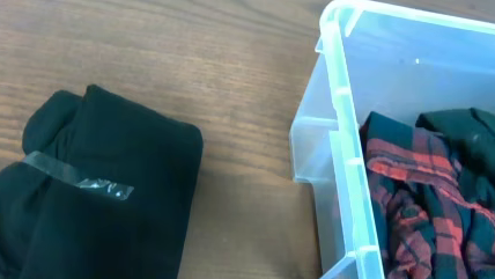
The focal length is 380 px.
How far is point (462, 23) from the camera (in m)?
0.281
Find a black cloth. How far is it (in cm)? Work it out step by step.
Location: (74, 246)
Edges: (2, 172), (182, 246)
Span in the image = √((182 - 2)² + (246 - 172)²) = 195 px
Physical span ≈ 13.5 cm
Distance from the camera = focal length × physical span / span in the image = 380 × 13.5 / 195 = 26.3 cm
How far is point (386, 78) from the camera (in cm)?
32.9
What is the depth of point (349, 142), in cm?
21.5
